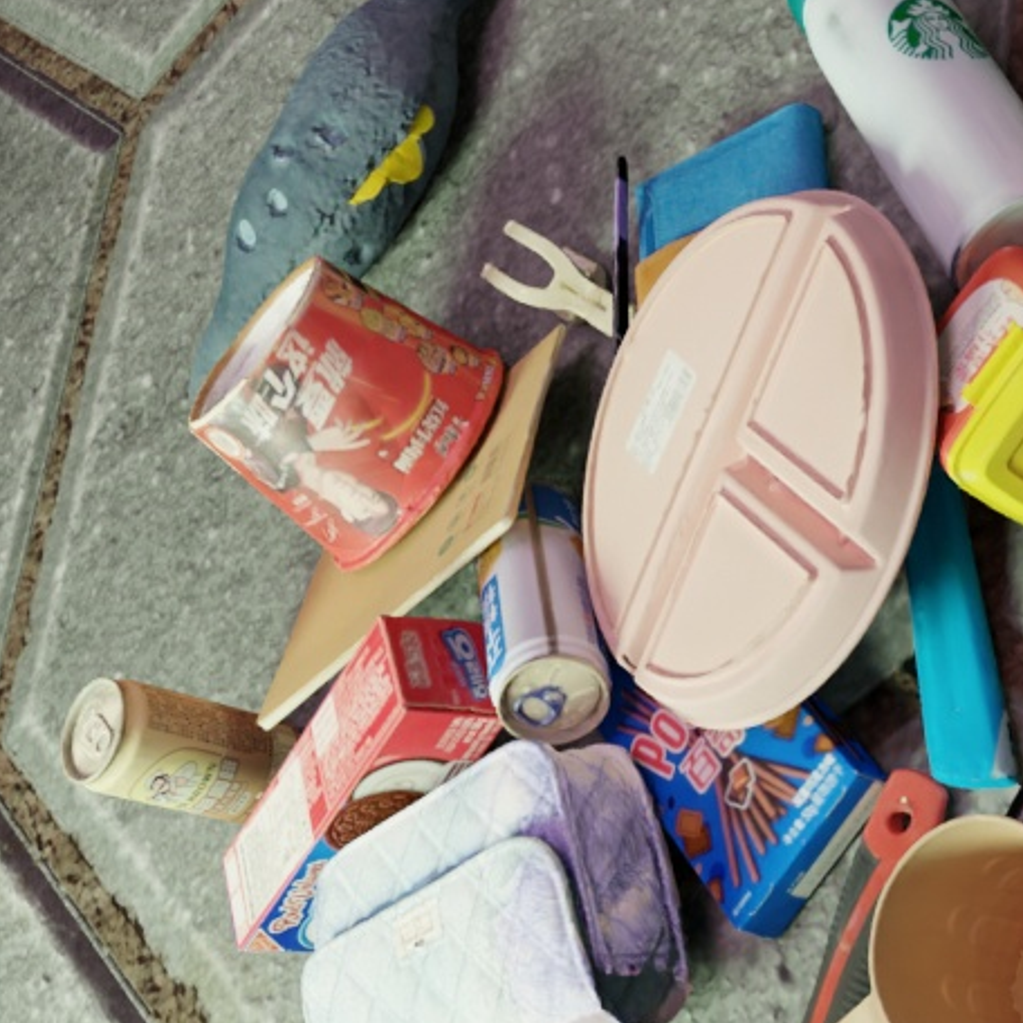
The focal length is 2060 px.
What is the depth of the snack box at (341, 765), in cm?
97.2
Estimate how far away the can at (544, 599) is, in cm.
93.5
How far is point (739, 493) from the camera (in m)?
0.839
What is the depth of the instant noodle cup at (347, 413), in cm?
103.9
